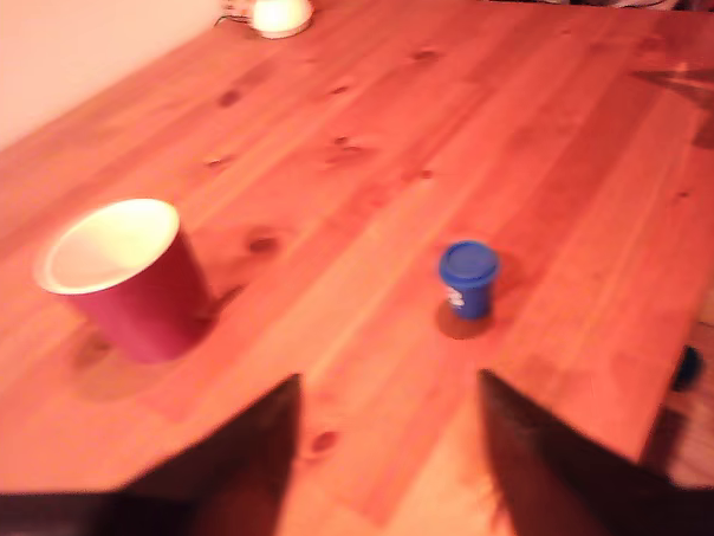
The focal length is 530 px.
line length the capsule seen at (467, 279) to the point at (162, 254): 16 cm.
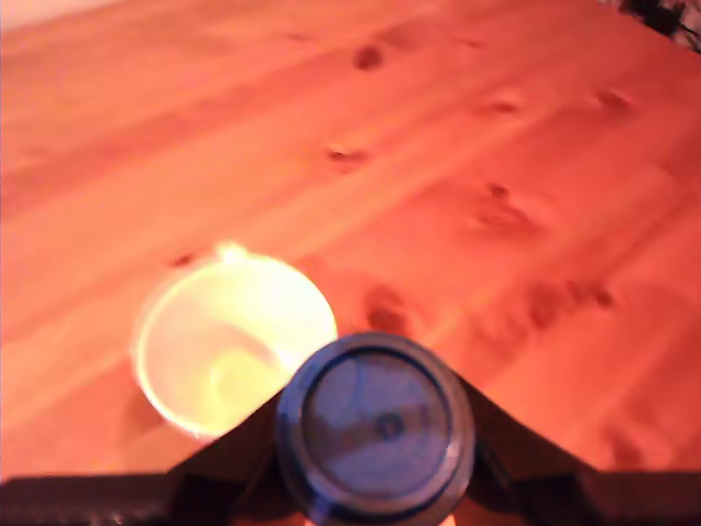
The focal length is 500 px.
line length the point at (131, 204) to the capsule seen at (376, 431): 33 cm.
